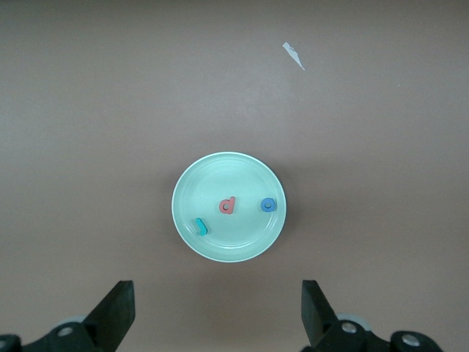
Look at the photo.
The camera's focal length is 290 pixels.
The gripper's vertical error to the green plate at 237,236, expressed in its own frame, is 7.2 centimetres down.
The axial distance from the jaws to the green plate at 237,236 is 34.6 centimetres.
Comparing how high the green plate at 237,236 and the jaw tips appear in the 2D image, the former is higher.
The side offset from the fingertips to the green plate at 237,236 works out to 1.0 centimetres right.
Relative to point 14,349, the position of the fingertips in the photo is higher.
